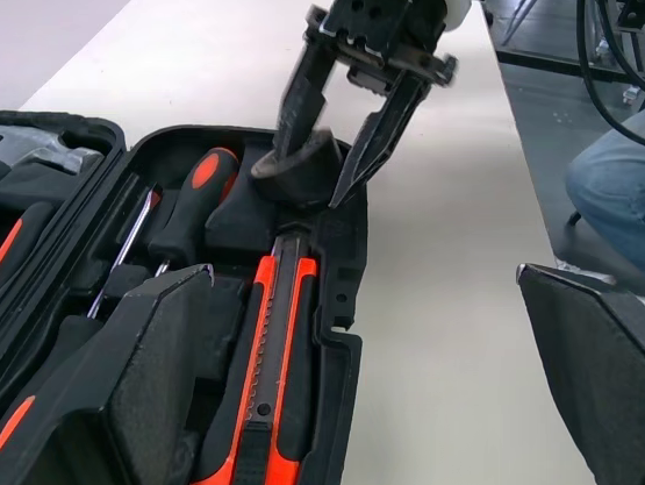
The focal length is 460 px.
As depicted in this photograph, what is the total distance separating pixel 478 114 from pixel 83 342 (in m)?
0.313

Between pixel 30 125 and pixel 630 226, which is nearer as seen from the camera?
pixel 30 125

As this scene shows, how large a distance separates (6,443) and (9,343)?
0.512ft

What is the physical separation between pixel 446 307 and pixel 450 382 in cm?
4.1

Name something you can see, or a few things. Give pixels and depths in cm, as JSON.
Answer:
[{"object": "grey-black tape roll", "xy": [296, 164], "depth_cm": 24.1}]

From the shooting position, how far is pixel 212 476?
16.0 centimetres

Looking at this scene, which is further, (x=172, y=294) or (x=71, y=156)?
(x=71, y=156)

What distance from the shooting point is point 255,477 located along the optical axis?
158mm

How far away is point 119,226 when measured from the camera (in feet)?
0.801

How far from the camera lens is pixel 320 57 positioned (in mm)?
233

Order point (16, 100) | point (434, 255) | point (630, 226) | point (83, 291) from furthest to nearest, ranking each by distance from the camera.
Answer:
point (630, 226) > point (16, 100) > point (434, 255) > point (83, 291)

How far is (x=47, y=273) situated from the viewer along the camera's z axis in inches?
8.22

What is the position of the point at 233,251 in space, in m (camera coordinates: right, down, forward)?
(-0.046, 0.005, 0.236)

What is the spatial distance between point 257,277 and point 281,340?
37mm

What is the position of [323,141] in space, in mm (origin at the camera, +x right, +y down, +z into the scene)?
(1, -54, 245)

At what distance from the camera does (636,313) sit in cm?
7.0

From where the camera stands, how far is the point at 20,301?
198 millimetres

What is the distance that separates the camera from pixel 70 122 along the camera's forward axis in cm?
29.6
